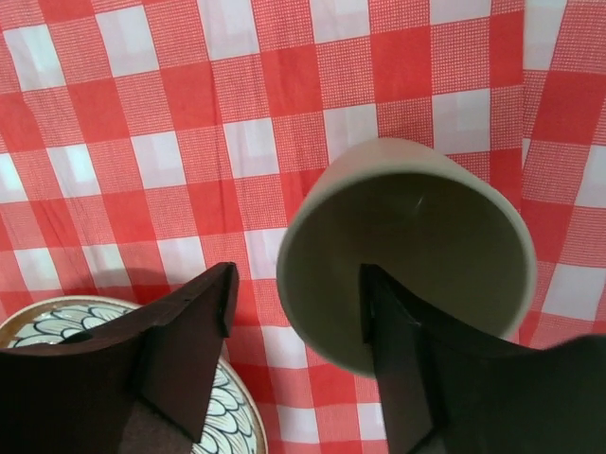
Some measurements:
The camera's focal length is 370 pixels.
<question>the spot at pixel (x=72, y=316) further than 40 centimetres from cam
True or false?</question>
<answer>False.</answer>
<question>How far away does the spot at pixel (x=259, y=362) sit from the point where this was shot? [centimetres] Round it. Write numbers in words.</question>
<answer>Twenty-five centimetres.</answer>
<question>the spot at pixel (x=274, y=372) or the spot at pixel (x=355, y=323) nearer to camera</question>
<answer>The spot at pixel (x=355, y=323).</answer>
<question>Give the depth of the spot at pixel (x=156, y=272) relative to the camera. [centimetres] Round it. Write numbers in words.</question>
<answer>Twenty-four centimetres.</answer>
